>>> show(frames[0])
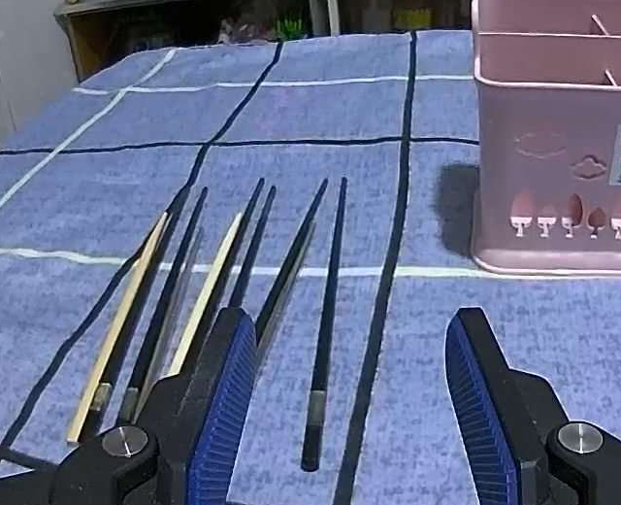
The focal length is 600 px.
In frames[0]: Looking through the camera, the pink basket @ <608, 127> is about 26cm away.
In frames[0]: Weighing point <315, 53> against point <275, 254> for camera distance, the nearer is point <275, 254>.
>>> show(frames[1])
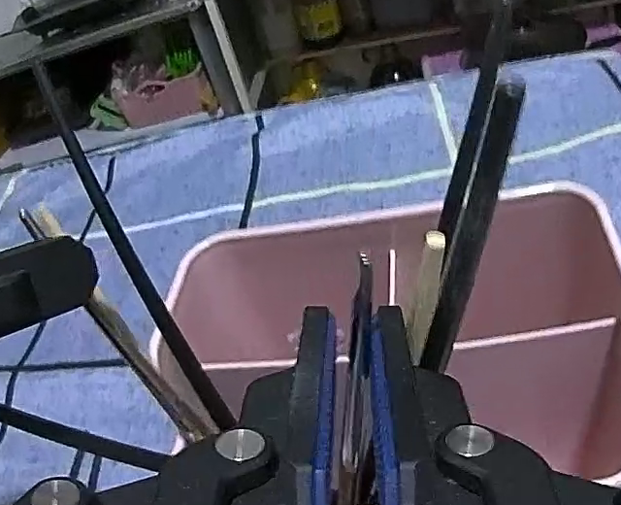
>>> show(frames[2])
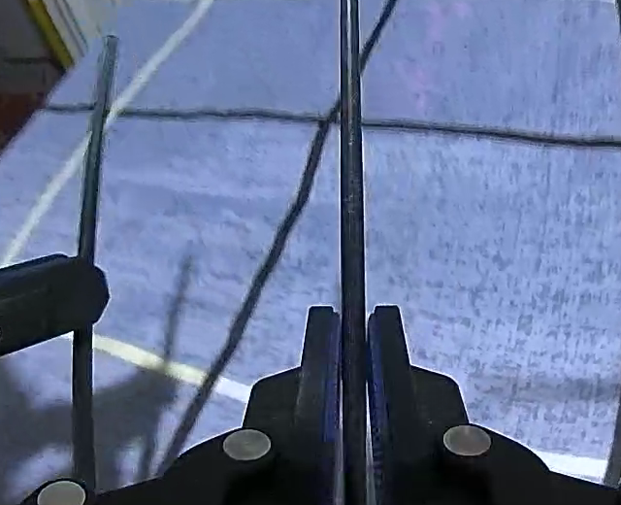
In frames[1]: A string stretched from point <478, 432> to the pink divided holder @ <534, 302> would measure 14cm.
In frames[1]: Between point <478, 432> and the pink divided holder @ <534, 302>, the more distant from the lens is the pink divided holder @ <534, 302>.
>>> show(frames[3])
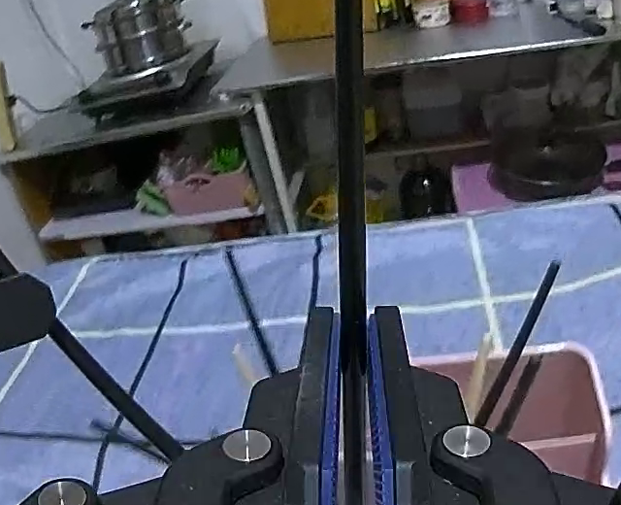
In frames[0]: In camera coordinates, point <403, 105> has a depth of 51cm.
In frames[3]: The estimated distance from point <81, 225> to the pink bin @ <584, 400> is 149cm.
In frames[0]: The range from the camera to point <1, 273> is 37cm.
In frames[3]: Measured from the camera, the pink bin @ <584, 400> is 27cm away.
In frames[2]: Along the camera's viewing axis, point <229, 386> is 24cm out.
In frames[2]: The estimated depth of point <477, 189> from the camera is 27cm.
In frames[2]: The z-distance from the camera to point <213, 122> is 35cm.
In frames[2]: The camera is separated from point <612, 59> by 30cm.
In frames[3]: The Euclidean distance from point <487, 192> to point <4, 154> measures 125cm.
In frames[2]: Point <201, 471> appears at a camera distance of 8cm.
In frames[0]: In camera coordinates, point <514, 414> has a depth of 8cm.
